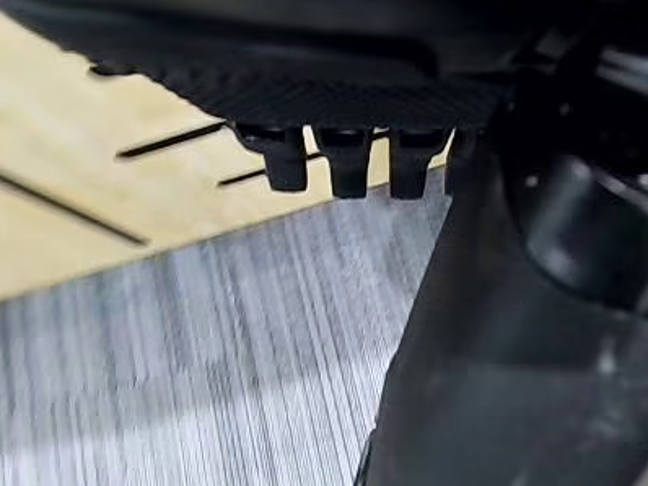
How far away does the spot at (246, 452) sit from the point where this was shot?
roughly 59.4 cm

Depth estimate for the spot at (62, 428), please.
roughly 65.5 cm

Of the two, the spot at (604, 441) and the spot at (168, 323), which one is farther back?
the spot at (168, 323)

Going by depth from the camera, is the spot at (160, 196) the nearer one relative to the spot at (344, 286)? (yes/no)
yes

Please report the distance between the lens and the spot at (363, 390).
roughly 57.9 cm

